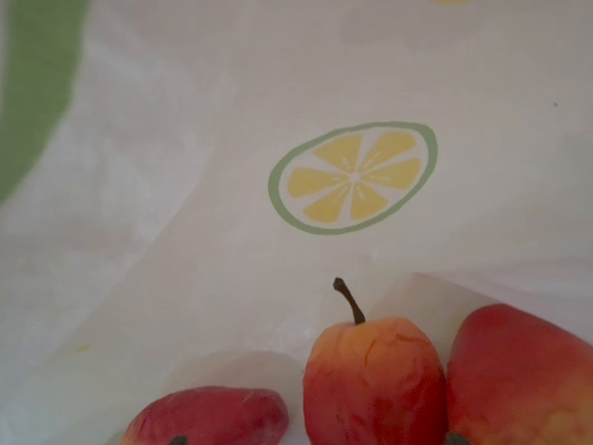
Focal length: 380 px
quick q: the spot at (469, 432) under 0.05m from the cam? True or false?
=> False.
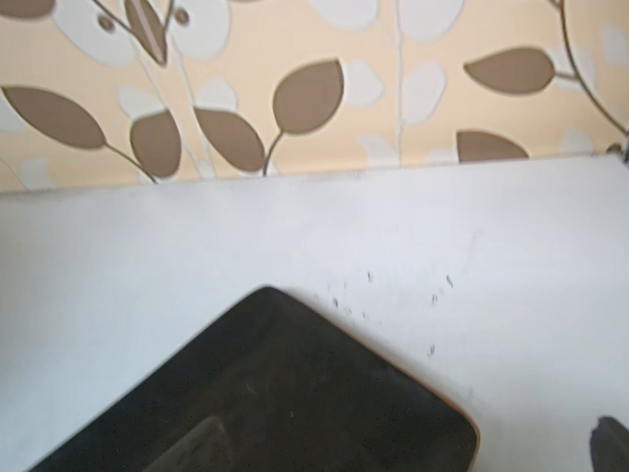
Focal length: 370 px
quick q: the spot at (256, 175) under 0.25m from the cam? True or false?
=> False.
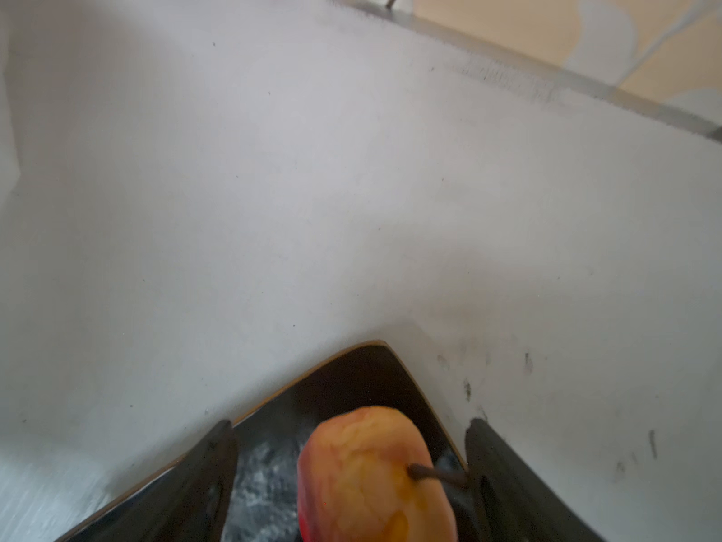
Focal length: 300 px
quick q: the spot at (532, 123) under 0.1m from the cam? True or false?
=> False.
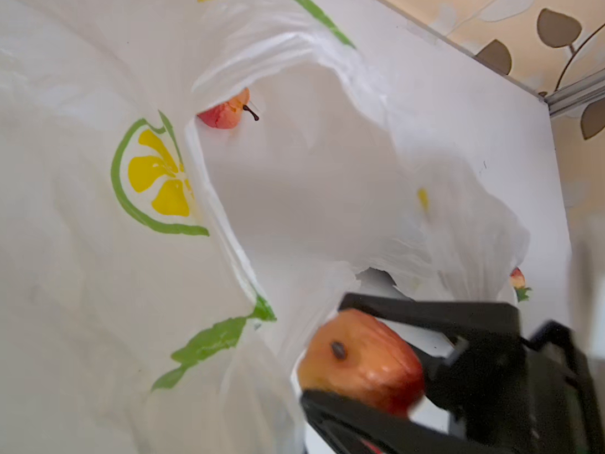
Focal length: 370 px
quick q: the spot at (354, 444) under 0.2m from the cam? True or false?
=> True.
